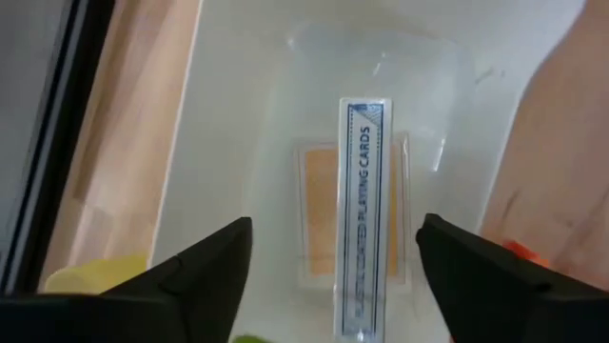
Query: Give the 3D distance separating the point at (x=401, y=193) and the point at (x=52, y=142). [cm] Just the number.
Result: 25.5
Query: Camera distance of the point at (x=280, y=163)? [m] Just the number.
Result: 0.199
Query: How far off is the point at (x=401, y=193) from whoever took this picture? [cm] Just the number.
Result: 17.9
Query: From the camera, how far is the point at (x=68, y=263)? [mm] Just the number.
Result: 253
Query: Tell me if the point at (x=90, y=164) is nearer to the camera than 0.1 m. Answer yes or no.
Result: no
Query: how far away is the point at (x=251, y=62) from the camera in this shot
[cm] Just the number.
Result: 20.6
